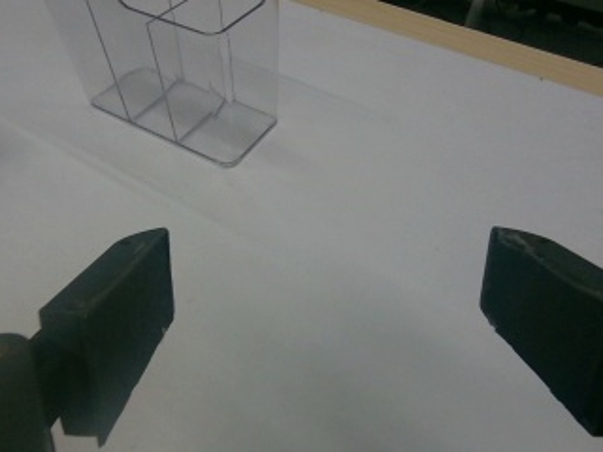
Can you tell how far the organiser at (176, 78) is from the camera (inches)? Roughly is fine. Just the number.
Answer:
9
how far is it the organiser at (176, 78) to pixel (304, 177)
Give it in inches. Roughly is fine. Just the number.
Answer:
4
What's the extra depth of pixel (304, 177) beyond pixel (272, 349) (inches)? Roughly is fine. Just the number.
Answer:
3
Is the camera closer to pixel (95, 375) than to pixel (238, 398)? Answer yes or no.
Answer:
Yes
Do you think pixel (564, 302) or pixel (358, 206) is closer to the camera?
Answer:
pixel (564, 302)
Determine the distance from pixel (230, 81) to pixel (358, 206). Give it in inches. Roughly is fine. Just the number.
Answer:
4
